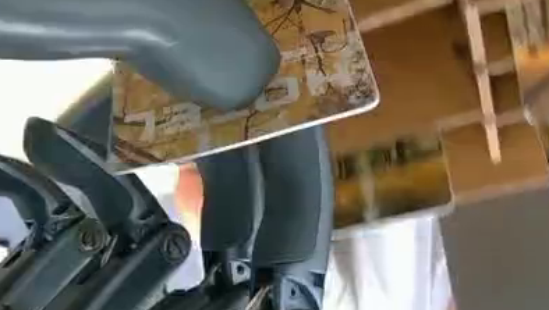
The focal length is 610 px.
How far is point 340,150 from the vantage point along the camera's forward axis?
0.750 ft

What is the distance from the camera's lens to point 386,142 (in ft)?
0.729

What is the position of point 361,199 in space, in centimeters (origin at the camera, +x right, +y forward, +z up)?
(3.1, 21.2, -1.6)

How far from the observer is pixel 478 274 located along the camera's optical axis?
1.142 ft

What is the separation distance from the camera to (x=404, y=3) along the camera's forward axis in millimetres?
178

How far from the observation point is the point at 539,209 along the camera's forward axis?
1.165 feet

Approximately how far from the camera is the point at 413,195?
204 mm

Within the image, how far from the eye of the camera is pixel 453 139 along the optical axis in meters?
0.238

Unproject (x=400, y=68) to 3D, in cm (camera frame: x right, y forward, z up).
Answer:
(4.6, 22.6, 3.1)

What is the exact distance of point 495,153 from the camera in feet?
0.732

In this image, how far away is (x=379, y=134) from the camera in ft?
0.731

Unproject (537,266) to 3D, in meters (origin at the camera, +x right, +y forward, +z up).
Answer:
(0.150, 0.341, -0.064)
